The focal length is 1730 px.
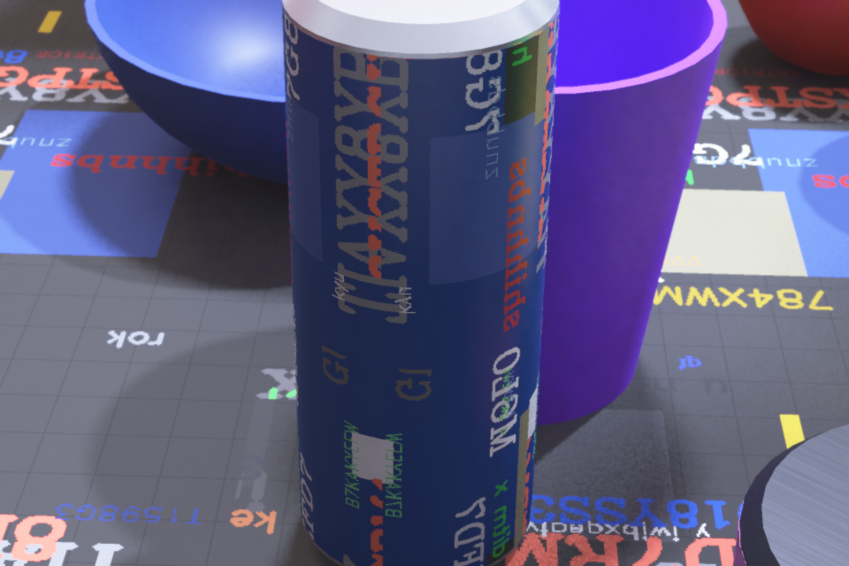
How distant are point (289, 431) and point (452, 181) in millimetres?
125

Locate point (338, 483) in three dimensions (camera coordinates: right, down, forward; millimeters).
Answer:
(-18, 43, 369)

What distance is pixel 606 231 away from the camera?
397 millimetres

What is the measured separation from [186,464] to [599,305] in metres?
0.11

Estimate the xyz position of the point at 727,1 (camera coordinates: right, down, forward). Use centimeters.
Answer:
(11.6, -10.7, 66.0)

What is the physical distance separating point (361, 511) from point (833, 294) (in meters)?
0.18

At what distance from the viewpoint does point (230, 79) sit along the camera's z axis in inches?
22.85

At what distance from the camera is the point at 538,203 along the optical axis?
342 mm

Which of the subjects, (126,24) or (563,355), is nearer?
(563,355)

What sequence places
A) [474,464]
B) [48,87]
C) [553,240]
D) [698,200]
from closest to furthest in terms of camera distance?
[474,464]
[553,240]
[698,200]
[48,87]

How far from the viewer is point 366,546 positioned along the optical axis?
374 mm

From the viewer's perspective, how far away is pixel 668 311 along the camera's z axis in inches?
18.76

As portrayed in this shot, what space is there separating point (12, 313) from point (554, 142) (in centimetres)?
17.5

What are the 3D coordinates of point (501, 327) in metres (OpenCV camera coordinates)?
(0.016, 0.009, 0.348)

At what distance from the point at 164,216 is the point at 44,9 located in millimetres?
166

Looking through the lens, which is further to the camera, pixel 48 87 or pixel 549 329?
pixel 48 87

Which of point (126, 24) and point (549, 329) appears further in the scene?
point (126, 24)

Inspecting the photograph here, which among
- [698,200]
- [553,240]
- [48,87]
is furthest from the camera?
[48,87]

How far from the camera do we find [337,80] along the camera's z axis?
31.7cm

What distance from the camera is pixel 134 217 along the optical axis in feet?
1.70

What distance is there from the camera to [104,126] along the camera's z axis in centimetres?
56.7

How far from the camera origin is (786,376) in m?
0.45

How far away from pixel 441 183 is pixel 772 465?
0.328ft
